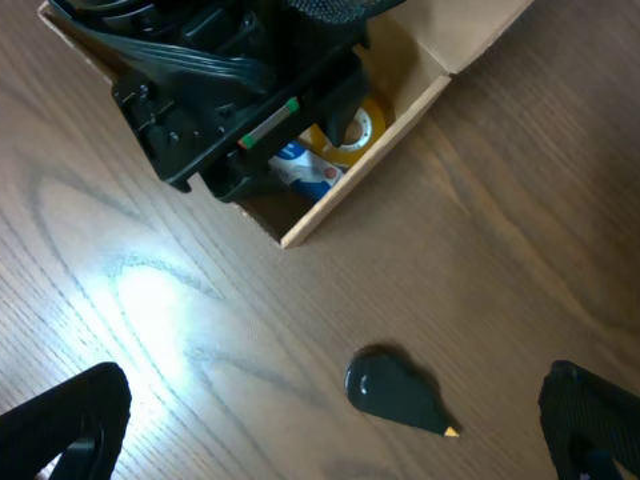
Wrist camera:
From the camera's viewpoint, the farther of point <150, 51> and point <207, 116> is point <207, 116>.
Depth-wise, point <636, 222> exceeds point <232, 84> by 17.8 centimeters.
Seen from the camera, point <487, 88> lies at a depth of 33.4 centimeters.
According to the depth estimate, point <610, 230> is 33.2 centimeters from the camera.
